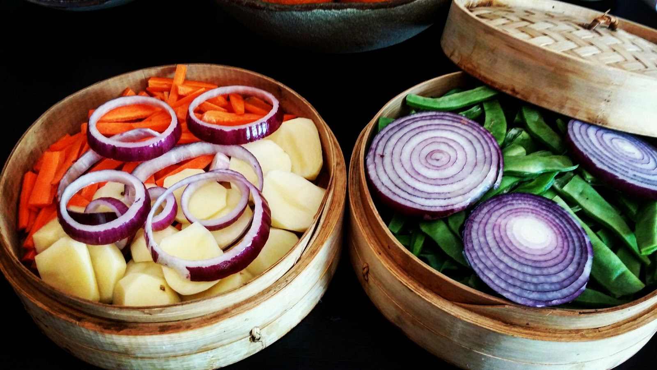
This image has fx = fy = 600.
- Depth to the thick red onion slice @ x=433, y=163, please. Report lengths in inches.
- It's 13.8 inches away.
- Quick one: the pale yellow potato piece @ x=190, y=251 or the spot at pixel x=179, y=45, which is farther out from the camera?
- The spot at pixel x=179, y=45, by depth.
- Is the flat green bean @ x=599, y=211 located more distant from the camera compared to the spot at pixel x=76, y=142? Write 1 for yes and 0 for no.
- 0
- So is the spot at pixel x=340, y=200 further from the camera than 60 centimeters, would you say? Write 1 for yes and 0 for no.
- 0
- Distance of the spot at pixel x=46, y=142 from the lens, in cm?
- Roughly 39.5 centimeters.
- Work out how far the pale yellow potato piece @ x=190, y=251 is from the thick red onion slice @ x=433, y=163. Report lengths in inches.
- Best guess: 5.8 inches.
